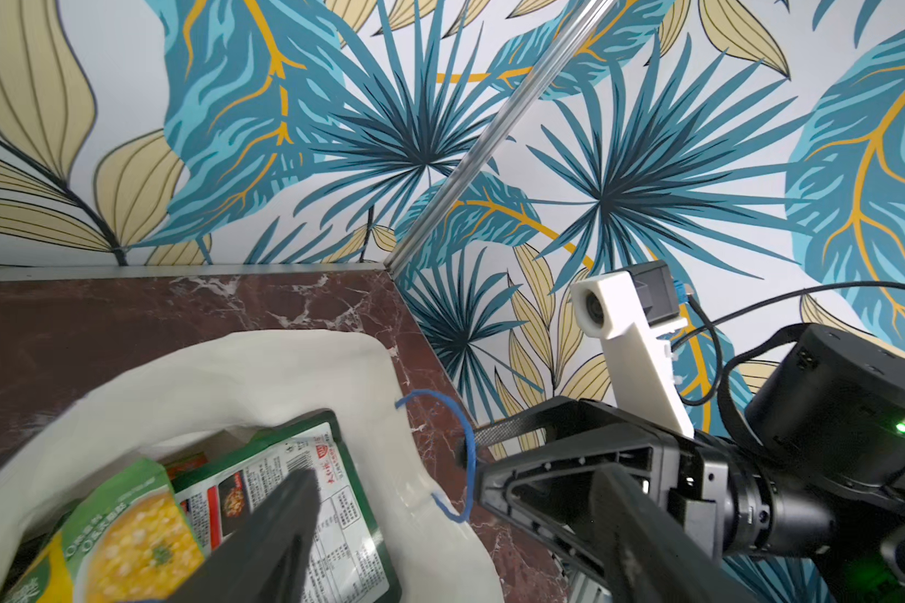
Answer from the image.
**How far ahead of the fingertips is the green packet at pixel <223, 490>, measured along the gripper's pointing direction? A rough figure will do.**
~15 centimeters

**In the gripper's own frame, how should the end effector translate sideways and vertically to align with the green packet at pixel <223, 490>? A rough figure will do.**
20 centimeters left, 22 centimeters down

